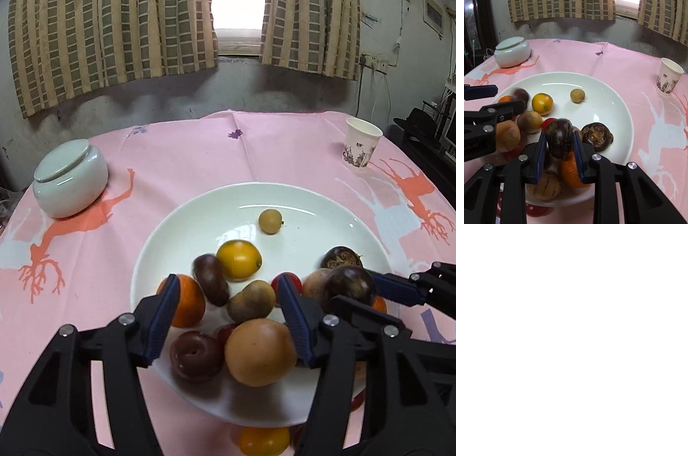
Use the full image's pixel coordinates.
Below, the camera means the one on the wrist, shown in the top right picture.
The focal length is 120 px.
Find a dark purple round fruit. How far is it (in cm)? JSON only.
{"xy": [560, 139], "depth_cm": 9.8}
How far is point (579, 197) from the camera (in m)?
0.098
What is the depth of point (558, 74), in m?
0.266
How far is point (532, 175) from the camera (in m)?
0.063
